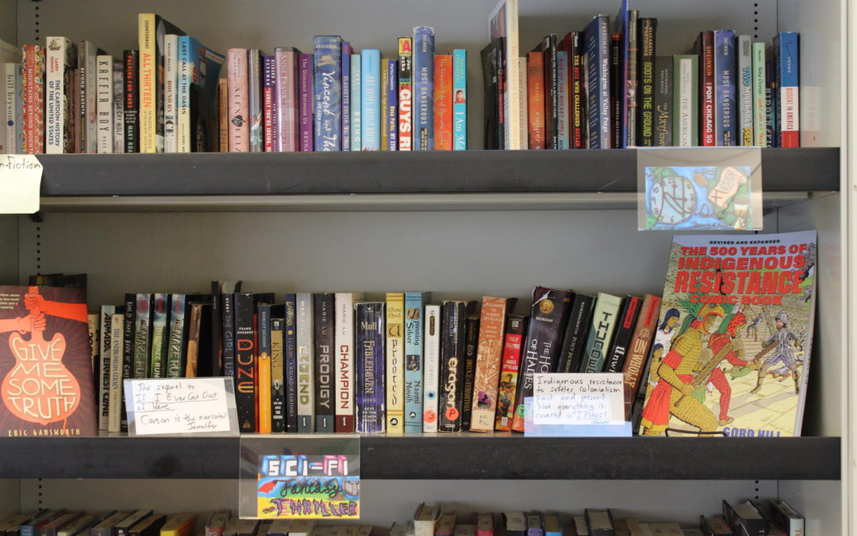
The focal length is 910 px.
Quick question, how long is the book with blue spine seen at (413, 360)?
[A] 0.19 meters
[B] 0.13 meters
[A] 0.19 meters
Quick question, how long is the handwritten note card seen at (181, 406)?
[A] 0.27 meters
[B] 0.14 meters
[B] 0.14 meters
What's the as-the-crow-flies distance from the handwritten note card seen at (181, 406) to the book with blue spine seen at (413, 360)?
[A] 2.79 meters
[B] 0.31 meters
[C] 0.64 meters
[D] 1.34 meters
[B] 0.31 meters
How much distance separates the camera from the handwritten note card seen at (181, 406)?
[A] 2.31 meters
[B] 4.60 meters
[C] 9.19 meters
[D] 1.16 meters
[D] 1.16 meters
